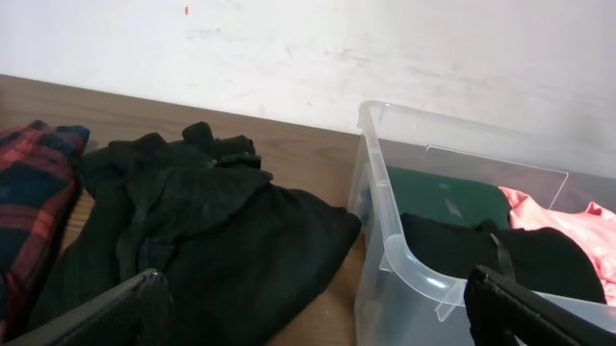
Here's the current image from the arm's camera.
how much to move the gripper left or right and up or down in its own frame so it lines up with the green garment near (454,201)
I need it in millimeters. To center the green garment near (454,201) on the tool axis, the gripper moves 157 millimeters right and 103 millimeters down.
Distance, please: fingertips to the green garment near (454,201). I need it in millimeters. The straight-line distance between the gripper tips and the green garment near (454,201) is 289 millimeters.
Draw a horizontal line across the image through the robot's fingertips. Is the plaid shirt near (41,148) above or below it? In the image, the plaid shirt near (41,148) is above the robot's fingertips.
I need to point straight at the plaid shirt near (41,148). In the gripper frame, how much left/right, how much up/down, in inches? In the gripper's frame, pointing the fingers straight at the plaid shirt near (41,148) calls for a shift of 10.9 inches left and 1.8 inches down.
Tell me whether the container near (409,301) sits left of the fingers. no
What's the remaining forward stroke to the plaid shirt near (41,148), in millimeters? Along the gripper's pointing direction, the plaid shirt near (41,148) lies ahead of the fingertips by 228 millimeters.
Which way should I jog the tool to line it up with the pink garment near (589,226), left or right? In this image, the pink garment near (589,226) sits on the gripper's right.
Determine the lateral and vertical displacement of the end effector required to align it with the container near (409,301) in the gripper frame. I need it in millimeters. To line the gripper up with the container near (409,301) in its own frame, it should move 57 millimeters right and 71 millimeters down.
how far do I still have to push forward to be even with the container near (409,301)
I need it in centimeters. The forward offset of the container near (409,301) from the gripper's fingertips along the approach axis is 5.6 centimeters.
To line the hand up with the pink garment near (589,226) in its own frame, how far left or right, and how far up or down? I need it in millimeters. In the gripper frame, pointing the fingers straight at the pink garment near (589,226) calls for a shift of 335 millimeters right and 147 millimeters down.
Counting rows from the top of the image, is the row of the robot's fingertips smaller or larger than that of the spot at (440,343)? The row number is smaller for the robot's fingertips.
